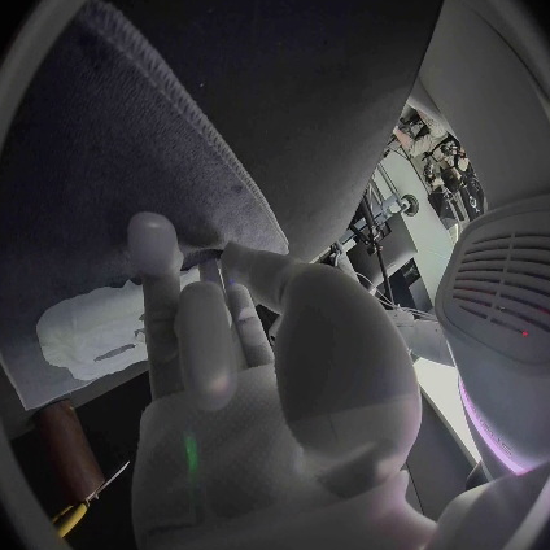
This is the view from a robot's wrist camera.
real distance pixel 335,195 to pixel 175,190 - 0.205 meters
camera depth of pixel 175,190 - 0.074 meters
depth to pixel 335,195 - 0.222 meters
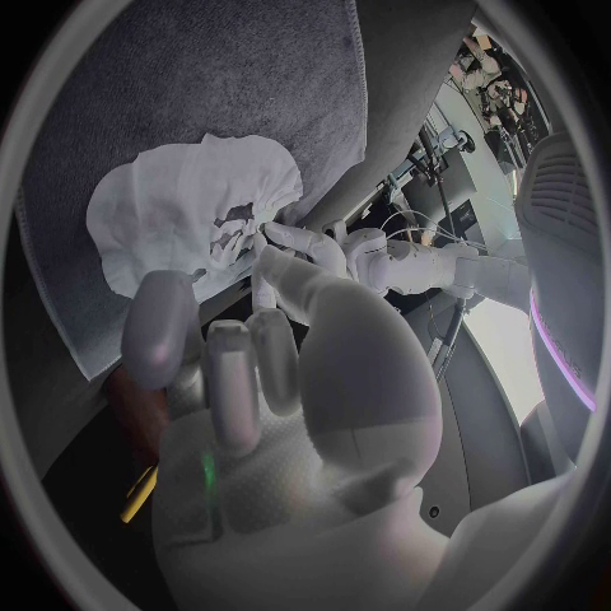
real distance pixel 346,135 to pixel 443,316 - 2.823 meters
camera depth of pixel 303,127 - 0.106 meters
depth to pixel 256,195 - 0.142 meters
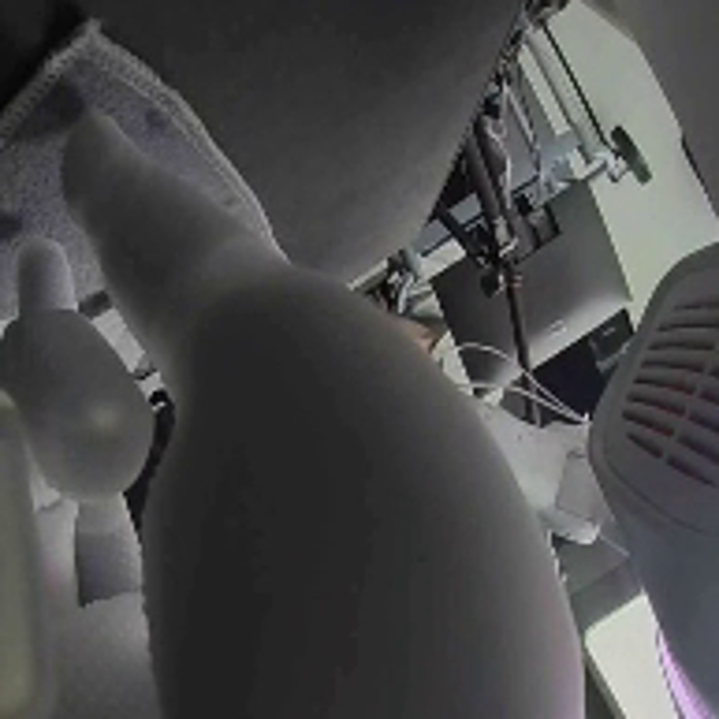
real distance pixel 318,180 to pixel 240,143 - 0.095 meters
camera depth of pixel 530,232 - 1.347 meters
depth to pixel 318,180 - 0.261 meters
